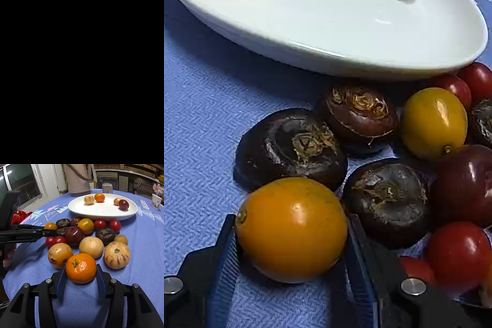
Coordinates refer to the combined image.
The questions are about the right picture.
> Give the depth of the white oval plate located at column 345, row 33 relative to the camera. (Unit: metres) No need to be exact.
Roughly 0.22 m from the viewpoint.
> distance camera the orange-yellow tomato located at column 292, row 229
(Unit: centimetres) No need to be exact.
It's roughly 10 cm from the lens.
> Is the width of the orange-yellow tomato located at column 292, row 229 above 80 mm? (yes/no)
No.
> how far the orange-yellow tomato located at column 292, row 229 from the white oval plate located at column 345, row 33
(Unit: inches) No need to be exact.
My estimate is 6 in.
